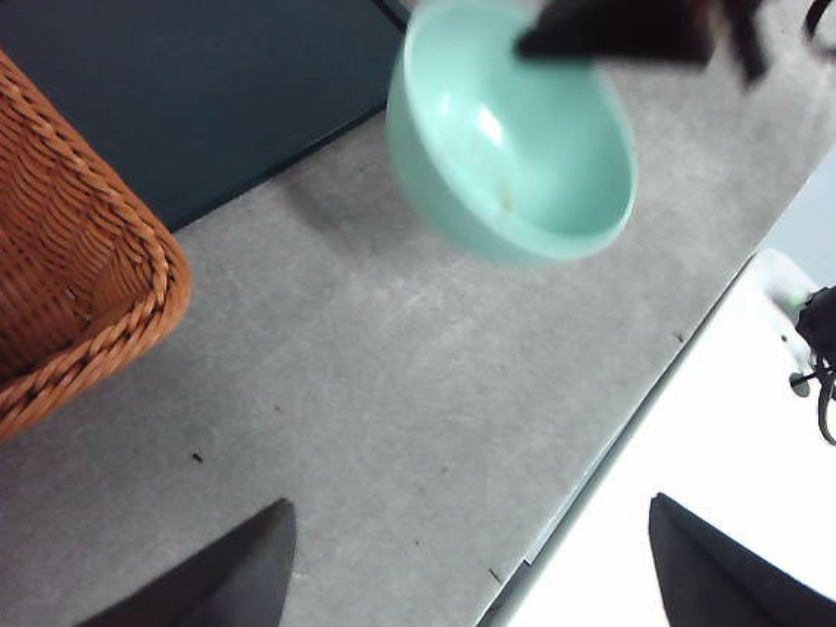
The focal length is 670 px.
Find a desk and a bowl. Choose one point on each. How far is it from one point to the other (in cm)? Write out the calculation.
Desk: pixel (377, 399), depth ≈ 35.9 cm
Bowl: pixel (515, 133), depth ≈ 37.7 cm
Offset in the image plane ≈ 16.7 cm
Depth offset = 37.7 - 35.9 = 1.8 cm
Straight-line distance = sqrt(offset in the image plane^2 + depth offset^2) = sqrt(16.7^2 + 1.8^2) = 16.8 cm
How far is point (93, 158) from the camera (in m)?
0.28
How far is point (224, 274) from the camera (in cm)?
34.9
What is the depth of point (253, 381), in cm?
33.4
